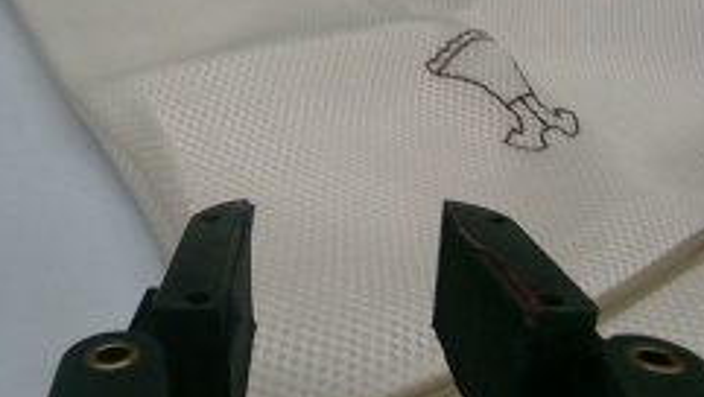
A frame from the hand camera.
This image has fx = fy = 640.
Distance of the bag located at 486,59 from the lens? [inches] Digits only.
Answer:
12.7
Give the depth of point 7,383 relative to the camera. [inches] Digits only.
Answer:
7.2
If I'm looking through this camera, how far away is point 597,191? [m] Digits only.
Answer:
0.278
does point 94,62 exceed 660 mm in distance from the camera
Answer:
no
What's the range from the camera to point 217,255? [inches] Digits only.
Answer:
3.4
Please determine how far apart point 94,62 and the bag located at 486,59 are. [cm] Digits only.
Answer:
19.0
